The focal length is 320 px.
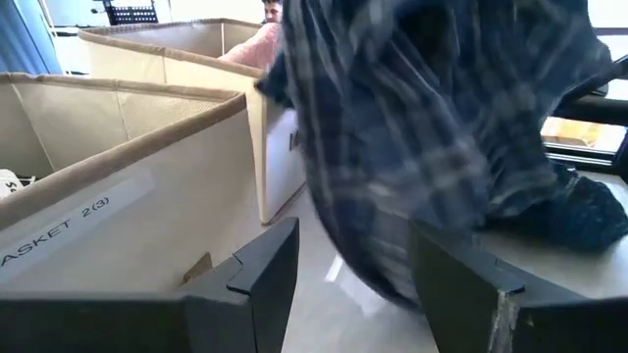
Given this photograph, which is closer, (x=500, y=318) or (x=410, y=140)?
(x=500, y=318)

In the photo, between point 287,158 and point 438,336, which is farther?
point 287,158

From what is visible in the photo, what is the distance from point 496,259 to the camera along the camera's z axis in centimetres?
7.3

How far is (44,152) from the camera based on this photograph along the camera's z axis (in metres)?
0.376

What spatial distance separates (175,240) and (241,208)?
0.074 meters

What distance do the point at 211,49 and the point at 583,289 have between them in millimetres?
703

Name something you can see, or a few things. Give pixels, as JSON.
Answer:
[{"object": "plaid cloth", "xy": [422, 117]}]

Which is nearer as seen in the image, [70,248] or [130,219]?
[70,248]

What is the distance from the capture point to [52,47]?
372.3 cm

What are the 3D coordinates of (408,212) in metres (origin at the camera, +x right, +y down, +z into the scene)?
(0.037, 0.013, 0.128)

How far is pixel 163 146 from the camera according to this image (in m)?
0.170

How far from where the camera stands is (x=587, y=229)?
349 millimetres

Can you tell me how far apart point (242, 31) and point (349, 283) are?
1.810 feet

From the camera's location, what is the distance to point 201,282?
0.064m

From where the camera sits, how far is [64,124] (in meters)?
0.338

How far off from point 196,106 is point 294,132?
7.34 inches

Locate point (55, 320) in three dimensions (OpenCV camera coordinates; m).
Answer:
(-0.029, 0.016, 0.035)

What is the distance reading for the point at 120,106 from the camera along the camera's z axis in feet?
0.971
